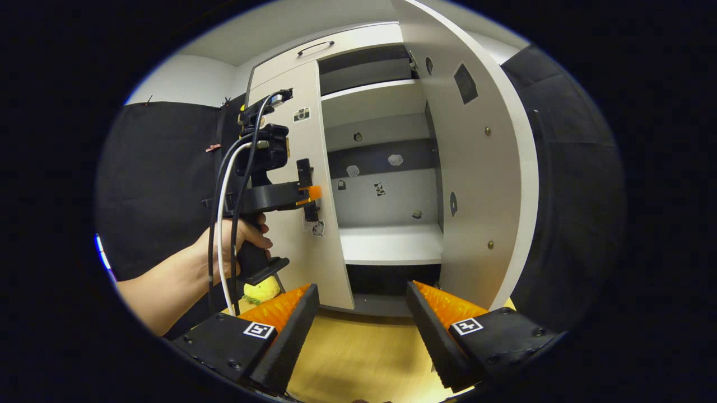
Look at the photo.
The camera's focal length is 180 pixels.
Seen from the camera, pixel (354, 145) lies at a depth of 64.2 cm.
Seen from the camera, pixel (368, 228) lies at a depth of 66.8 cm.
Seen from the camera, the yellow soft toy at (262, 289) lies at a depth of 67.2 cm.
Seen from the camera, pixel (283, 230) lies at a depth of 45.6 cm.
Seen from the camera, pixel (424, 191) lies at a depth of 61.4 cm.
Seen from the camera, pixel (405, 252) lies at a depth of 43.1 cm.
